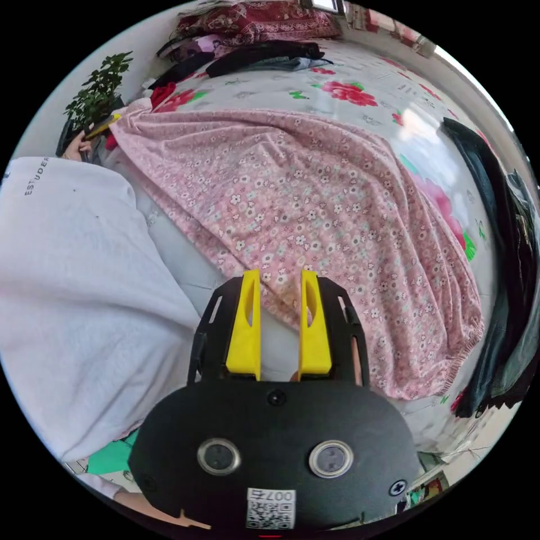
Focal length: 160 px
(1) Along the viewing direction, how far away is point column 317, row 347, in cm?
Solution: ~6.4 centimetres
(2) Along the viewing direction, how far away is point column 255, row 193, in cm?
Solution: ~17.9 centimetres
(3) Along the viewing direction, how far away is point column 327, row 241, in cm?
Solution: ~17.1 centimetres
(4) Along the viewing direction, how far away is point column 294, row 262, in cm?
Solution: ~17.2 centimetres
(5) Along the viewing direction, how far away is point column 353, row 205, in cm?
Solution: ~16.5 centimetres
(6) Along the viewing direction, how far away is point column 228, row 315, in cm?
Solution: ~8.1 centimetres
